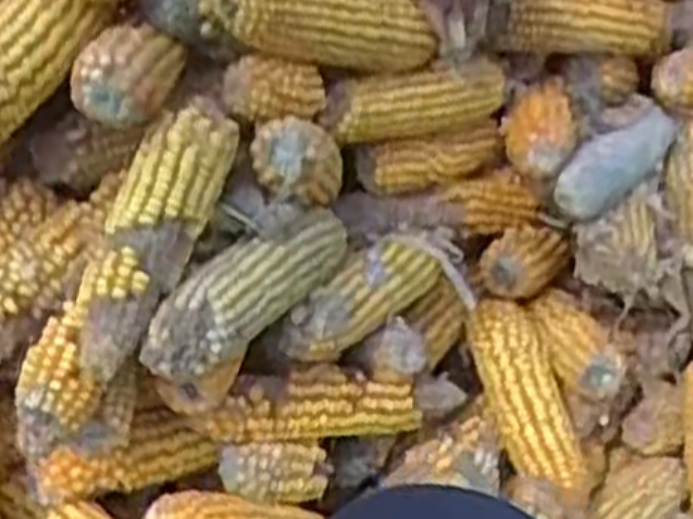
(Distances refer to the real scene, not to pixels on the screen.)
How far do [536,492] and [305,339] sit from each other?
215 mm

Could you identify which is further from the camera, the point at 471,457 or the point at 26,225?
the point at 471,457

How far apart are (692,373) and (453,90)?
0.951 ft

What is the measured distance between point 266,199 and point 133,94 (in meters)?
0.109

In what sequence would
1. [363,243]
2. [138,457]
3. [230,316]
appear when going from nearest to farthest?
[230,316] → [138,457] → [363,243]

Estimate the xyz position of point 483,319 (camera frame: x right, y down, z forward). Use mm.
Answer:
(97, 43, 848)

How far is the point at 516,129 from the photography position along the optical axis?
0.796 meters

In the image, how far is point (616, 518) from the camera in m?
0.875

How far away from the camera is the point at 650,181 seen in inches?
33.70

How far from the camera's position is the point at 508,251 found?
2.857 ft

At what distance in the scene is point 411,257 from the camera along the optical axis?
0.772 m

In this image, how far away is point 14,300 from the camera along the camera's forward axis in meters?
0.604

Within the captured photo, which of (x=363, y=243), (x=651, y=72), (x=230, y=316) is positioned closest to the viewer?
(x=230, y=316)

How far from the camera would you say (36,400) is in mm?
582

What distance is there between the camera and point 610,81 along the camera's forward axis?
33.34 inches

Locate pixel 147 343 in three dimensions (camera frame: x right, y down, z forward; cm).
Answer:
(-10.1, 4.3, 59.7)

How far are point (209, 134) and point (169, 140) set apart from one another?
22mm

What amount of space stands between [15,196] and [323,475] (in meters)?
0.265

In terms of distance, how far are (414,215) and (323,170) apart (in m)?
0.153

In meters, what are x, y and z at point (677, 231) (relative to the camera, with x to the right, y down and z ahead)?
(0.236, -0.020, 0.857)

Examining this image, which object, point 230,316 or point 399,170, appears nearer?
point 230,316

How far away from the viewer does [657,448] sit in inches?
35.04

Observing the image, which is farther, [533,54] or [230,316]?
[533,54]
